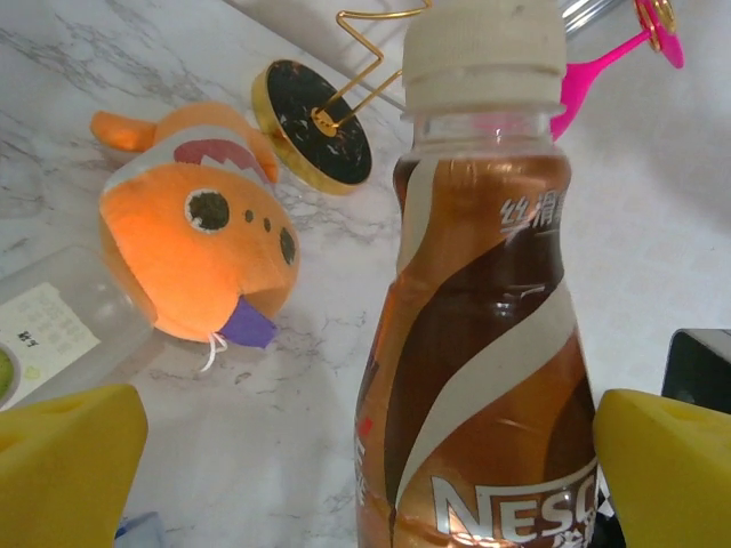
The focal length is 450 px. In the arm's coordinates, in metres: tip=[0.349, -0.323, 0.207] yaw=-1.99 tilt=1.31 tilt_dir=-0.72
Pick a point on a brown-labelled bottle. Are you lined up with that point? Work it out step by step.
Brown-labelled bottle: pixel (480, 377)
Going straight down, the gripper lands at: (368, 411)
Error right in the picture ≈ 0.007 m
Error up in the picture ≈ 0.002 m
Picture right, in the arm's axes = (cos(yaw), sin(yaw)) = (cos(-1.99), sin(-1.99)) = (-0.407, -0.913)
Picture up, in the arm's axes = (-sin(yaw), cos(yaw)) = (0.913, -0.407)
Move = error right × picture right + error up × picture up = 0.007 × (-0.407, -0.913) + 0.002 × (0.913, -0.407) = (-0.001, -0.007) m
Target = tip + move = (0.349, -0.323) + (-0.001, -0.007) = (0.348, -0.330) m
Distance to move = √((-0.001)² + (-0.007)²) = 0.007 m
Lined up (within 0.02 m)? 0.007 < 0.02, so yes
